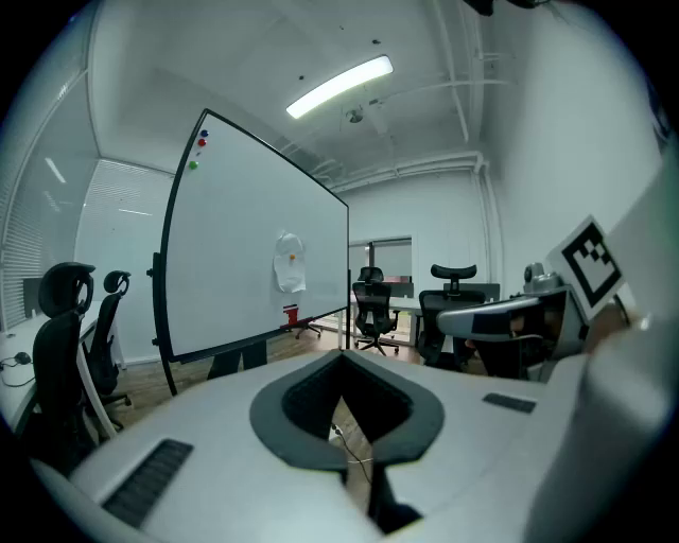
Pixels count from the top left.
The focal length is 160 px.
Report the depth value at the spot at pixel 430,206. In meters, please. Format: JSON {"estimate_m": 2.29}
What's the distance to the spot at pixel 470,205 from the camera position? In meters, please. Format: JSON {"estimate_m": 1.95}
What is the direct line distance between the spot at pixel 323,251 and the spot at pixel 430,206? In meters, please. Format: JSON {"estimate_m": 2.23}
Would the spot at pixel 371,246 be more than 5.1 meters from the camera in this shot? Format: JSON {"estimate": false}
I need to know which of the spot at pixel 351,300 and the spot at pixel 323,251 is farther from the camera. Format: JSON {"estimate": "spot at pixel 351,300"}
Give the depth of the spot at pixel 450,225 relative to the camera. In meters, please. Format: JSON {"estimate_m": 2.12}
Between the spot at pixel 413,337 and the spot at pixel 470,205, what's the distance? In meters, please. Format: JSON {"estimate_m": 2.27}
